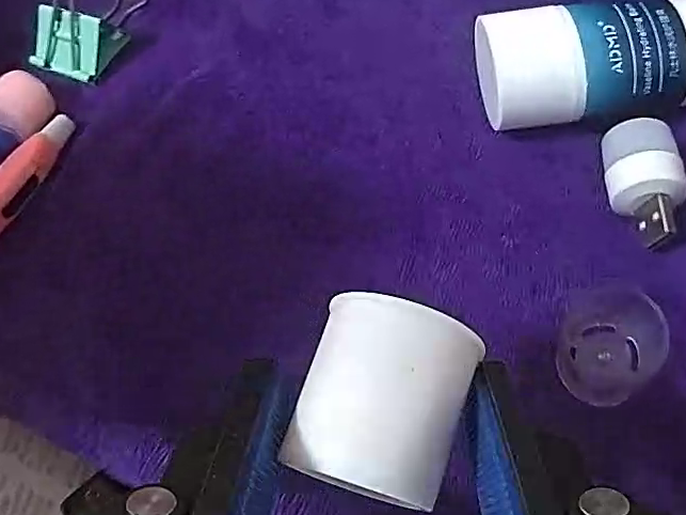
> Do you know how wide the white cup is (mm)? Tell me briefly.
Around 26 mm, I'd say.
